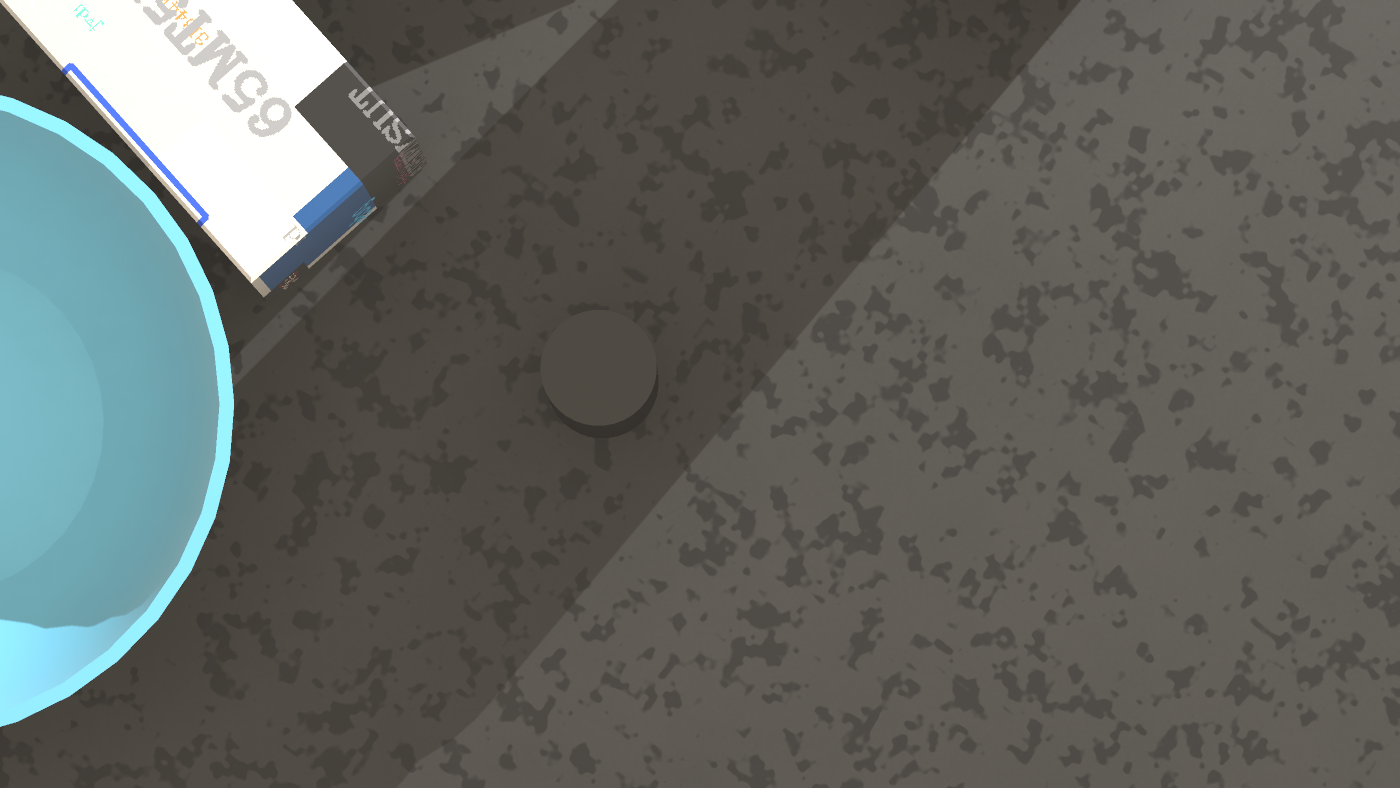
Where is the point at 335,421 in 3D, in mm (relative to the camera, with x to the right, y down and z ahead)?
(-78, 6, 939)

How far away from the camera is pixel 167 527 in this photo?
35.86 inches

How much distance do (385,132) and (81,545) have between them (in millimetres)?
110

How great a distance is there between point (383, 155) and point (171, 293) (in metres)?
0.053

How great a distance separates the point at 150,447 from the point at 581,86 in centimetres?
12.0

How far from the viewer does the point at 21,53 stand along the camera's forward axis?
946 millimetres

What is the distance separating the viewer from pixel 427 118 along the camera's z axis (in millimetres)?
945

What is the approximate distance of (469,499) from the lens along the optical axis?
3.074ft

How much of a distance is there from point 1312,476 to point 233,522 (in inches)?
9.05

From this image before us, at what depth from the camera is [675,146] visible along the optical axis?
944 millimetres

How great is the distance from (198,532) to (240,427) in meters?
0.048

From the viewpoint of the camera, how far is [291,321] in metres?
0.941

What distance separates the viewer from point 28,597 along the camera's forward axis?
92.6 centimetres

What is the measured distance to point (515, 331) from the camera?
940 mm

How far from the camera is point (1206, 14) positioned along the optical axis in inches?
37.25

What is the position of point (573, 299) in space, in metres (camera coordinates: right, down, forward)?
(-0.027, -0.020, 0.941)

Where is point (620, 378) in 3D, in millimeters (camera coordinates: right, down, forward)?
(-16, -3, 907)
